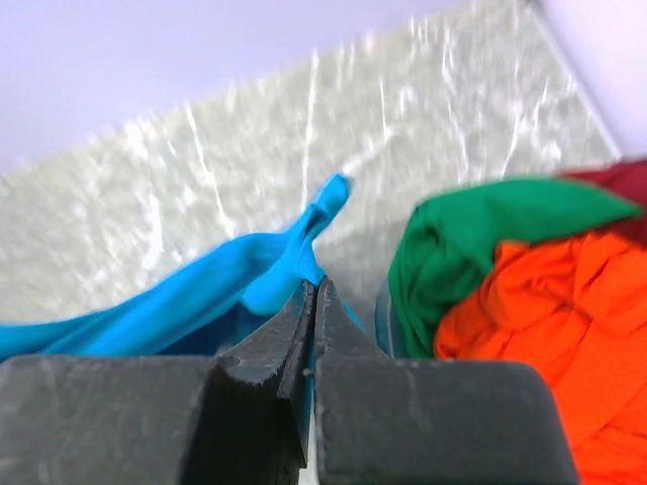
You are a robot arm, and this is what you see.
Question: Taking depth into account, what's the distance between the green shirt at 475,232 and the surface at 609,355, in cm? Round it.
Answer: 15

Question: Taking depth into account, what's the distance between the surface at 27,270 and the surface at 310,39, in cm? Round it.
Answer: 60

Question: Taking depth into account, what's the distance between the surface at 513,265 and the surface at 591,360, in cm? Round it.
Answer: 10

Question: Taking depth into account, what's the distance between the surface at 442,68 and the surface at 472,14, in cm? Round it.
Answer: 11

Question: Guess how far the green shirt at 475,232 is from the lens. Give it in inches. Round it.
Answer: 15

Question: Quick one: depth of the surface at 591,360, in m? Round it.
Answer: 0.33

